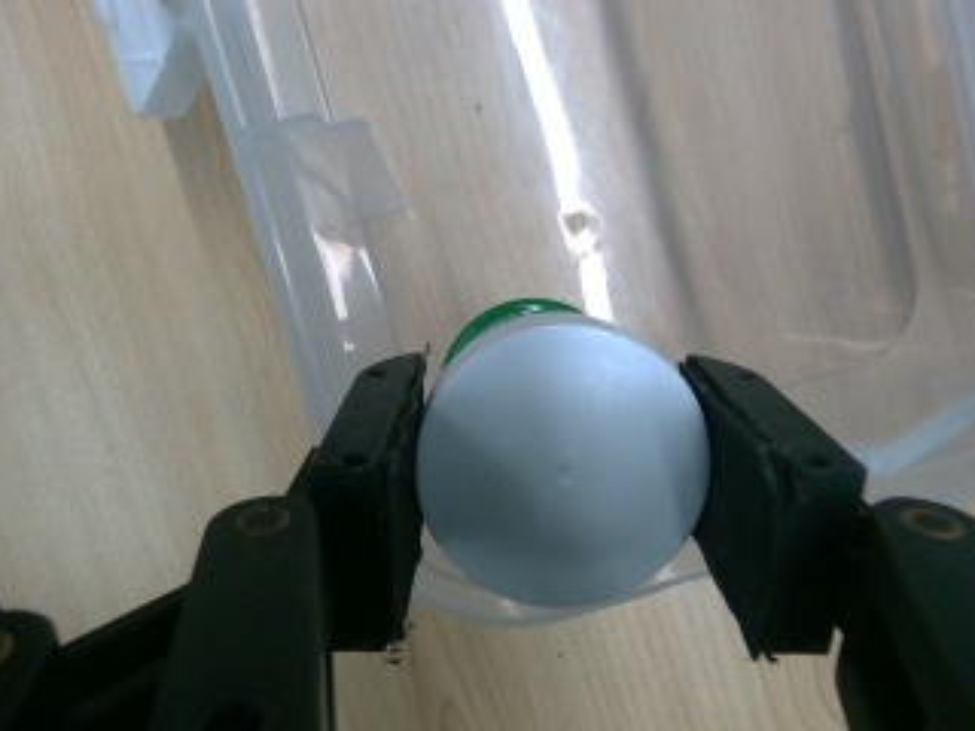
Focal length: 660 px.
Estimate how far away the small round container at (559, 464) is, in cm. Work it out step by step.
Real size ≈ 3.9 cm
Opposite edges: (418, 459), (708, 459)
Size in the image = 708 − 418 = 290 px
Distance from the camera = focal length × real size ÷ size in the image = 660 × 3.9 ÷ 290 = 8.9 cm
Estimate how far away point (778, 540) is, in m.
0.07
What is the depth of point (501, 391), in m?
0.09
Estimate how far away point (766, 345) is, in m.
0.22
